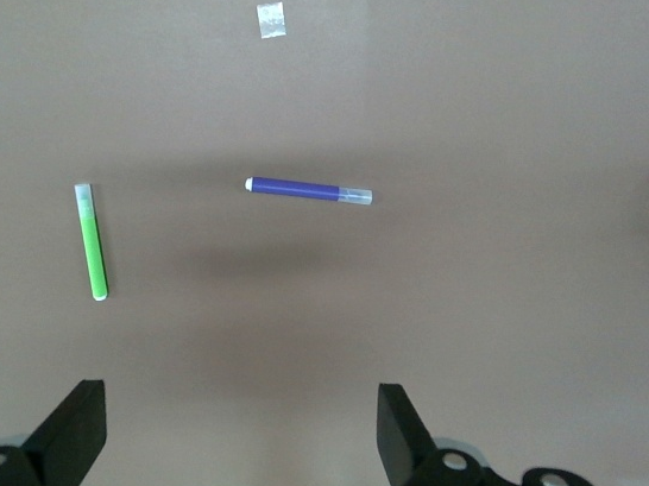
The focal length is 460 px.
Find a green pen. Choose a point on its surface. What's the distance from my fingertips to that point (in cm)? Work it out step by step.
Where the fingertips would meet: at (243, 393), depth ≈ 16.4 cm
Green pen: at (98, 282), depth ≈ 51.1 cm
Forward = object depth − fingertip depth = 51.1 − 16.4 = 34.7 cm
Right of the fingertips ≈ -18.3 cm
Down from the fingertips ≈ 0.8 cm
Distance = √(forward² + right² + down²) = √(34.7² + (-18.3)² + 0.8²) = 39.2 cm
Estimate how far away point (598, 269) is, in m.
0.516
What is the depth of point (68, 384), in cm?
55.3
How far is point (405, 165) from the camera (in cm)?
48.0
